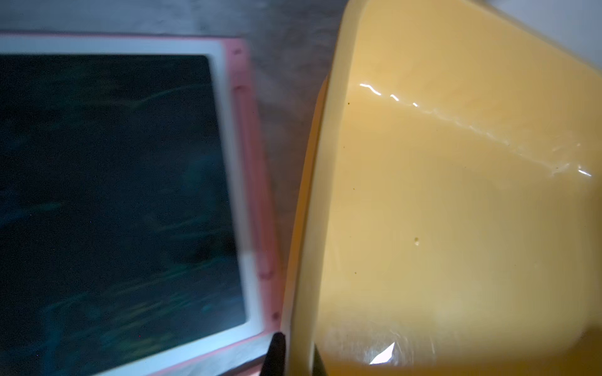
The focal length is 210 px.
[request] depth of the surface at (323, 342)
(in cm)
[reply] Looks like 12.9 centimeters.
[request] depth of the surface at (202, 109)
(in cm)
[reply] Looks like 11.8 centimeters.
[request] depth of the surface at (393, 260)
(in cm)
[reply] Looks like 14.8 centimeters.
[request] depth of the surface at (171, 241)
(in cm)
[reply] Looks like 11.9 centimeters.
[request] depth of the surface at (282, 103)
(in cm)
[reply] Looks like 13.0 centimeters.
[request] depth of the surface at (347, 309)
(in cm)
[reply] Looks like 13.5 centimeters.
